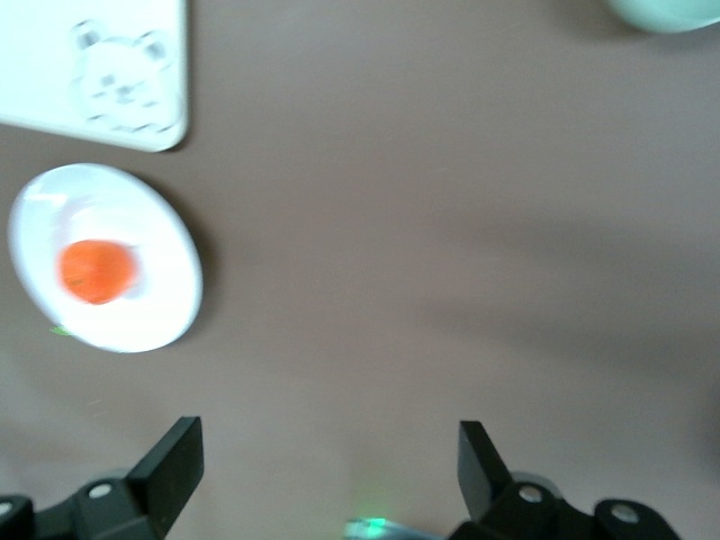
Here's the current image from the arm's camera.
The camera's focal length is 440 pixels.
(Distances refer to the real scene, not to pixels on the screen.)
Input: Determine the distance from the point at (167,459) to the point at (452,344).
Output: 40.2 cm
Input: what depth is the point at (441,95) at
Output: 40.1 cm
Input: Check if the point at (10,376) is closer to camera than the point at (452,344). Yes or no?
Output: no
